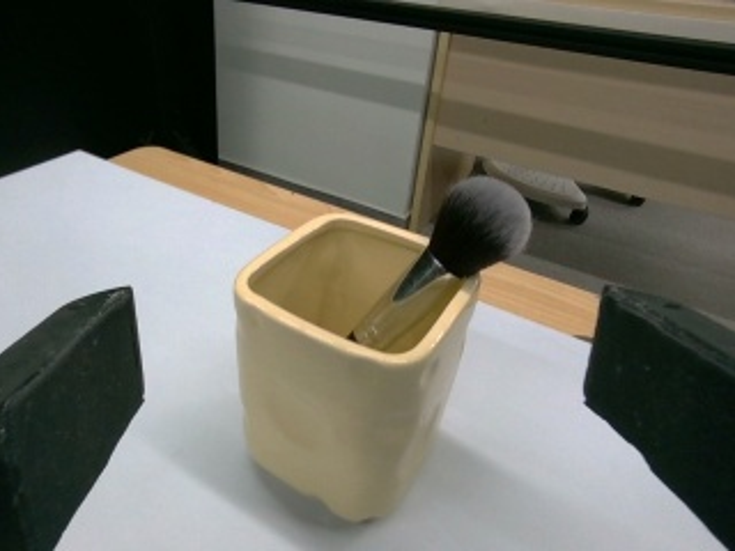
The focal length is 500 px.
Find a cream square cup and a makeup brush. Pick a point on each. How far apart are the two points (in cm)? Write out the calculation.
Cream square cup: at (343, 400), depth ≈ 17.8 cm
Makeup brush: at (481, 230), depth ≈ 18.5 cm
Difference in the image plane ≈ 8.0 cm
Depth difference = 18.5 − 17.8 = 0.7 cm
Straight-line distance = √(difference in the image plane² + depth difference²) = √(8.0² + 0.7²) = 8.0 cm
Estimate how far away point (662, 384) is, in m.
0.07
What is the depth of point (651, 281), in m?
1.51
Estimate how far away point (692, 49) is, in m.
0.78
